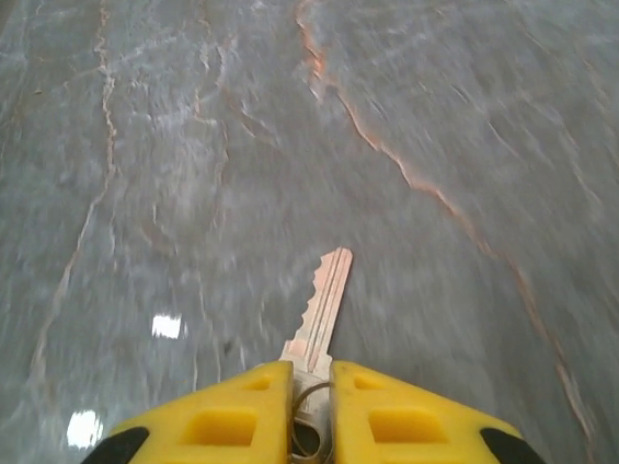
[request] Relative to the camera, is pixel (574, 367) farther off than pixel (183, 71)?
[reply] no
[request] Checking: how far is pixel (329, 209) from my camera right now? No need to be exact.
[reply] about 5 inches
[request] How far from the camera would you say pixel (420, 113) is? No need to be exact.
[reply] about 5 inches
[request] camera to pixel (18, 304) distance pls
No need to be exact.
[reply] about 5 inches
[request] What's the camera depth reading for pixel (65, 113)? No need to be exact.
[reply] about 6 inches
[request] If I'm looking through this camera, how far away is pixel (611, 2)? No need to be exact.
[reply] about 6 inches
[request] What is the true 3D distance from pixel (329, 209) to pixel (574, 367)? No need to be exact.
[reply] about 3 inches
